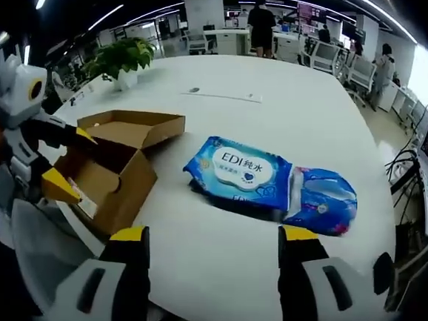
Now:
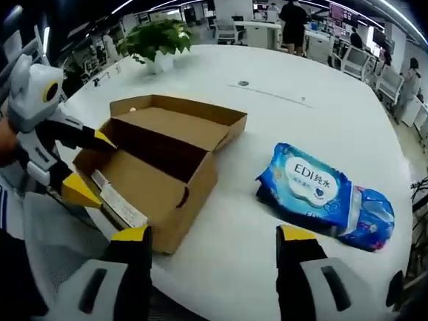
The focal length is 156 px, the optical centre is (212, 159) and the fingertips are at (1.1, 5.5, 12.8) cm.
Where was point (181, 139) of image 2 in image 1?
[123, 143]
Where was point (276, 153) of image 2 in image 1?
[205, 146]
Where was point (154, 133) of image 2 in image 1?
[106, 141]
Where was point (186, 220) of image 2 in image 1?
[124, 210]
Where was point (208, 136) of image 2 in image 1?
[140, 137]
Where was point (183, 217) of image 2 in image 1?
[120, 205]
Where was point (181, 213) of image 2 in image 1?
[118, 200]
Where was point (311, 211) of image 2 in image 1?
[238, 195]
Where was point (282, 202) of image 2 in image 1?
[208, 188]
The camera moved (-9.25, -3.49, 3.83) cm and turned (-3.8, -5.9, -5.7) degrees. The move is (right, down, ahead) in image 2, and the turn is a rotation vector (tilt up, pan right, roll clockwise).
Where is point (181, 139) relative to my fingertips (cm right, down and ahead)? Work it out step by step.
Same point in image 1: (123, 143)
Lens distortion: too large to triangulate
Depth by eye ≈ 24.1 cm
Right of the camera = (x - centre x) * depth / focal length = (181 - 212) * 24.1 / 156 = -4.8 cm
Down from the camera = (y - centre y) * depth / focal length = (139 - 159) * 24.1 / 156 = -3.1 cm
From the fingertips = (right, down, depth) - fingertips = (-4.8, -3.1, 24.1) - (1.1, 5.5, 12.8) = (-5.9, -8.6, 11.3) cm
Would closing now pinch that exact spot? no
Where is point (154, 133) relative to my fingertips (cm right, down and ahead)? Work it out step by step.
Same point in image 1: (106, 141)
Lens distortion: too large to triangulate
Depth by eye ≈ 26.5 cm
Right of the camera ≈ -10.4 cm
Down from the camera ≈ -4.8 cm
From the fingertips = (right, down, depth) - fingertips = (-10.4, -4.8, 26.5) - (1.1, 5.5, 12.8) = (-11.5, -10.3, 13.7) cm
Would closing now pinch that exact spot? no
